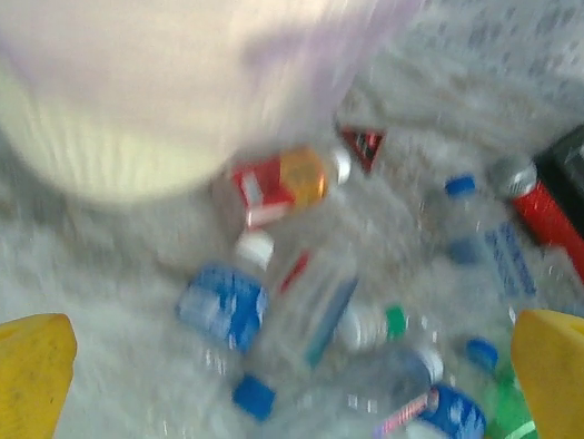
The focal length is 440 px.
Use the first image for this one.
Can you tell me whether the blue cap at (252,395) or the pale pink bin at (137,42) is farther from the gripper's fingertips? The blue cap.
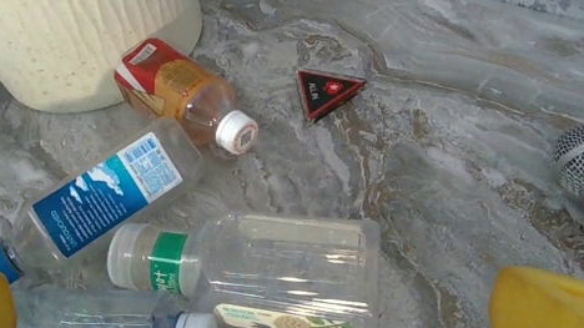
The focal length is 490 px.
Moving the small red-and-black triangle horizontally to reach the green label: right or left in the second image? Left.
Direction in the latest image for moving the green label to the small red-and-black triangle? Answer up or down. Up.
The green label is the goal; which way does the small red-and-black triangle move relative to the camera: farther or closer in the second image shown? Closer.
